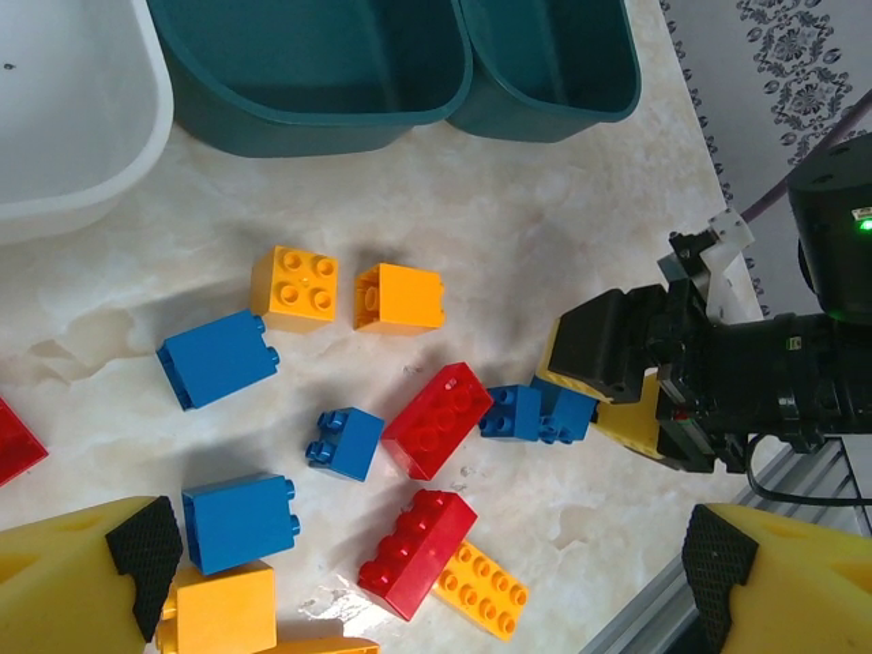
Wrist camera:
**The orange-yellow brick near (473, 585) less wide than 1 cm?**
No

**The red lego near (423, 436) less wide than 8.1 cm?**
Yes

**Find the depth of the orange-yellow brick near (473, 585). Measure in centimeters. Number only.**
29.1

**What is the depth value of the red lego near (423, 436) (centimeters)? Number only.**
28.9

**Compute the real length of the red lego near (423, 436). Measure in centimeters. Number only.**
6.6

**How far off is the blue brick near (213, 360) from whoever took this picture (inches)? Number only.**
9.0

